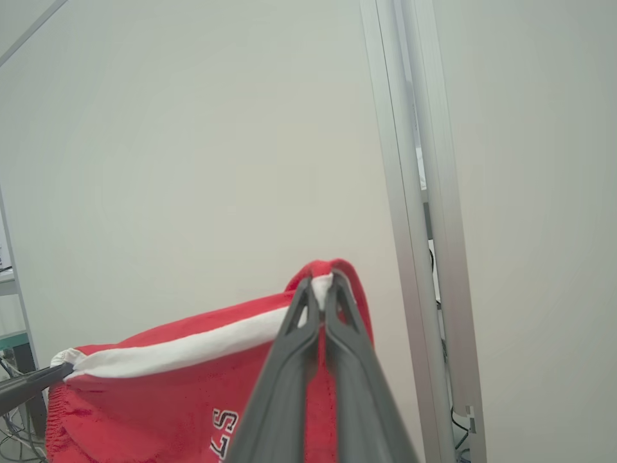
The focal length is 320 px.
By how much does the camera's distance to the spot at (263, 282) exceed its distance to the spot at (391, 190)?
10.0 centimeters
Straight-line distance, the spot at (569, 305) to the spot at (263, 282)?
37.5 centimeters
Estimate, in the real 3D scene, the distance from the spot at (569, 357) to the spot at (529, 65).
29.1 centimeters
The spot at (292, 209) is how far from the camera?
44.9 centimeters
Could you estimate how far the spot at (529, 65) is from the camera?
30.7 centimeters
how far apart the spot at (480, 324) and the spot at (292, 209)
27.5 centimeters
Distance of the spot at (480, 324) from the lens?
33.7 centimeters
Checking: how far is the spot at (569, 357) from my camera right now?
29.5 centimeters
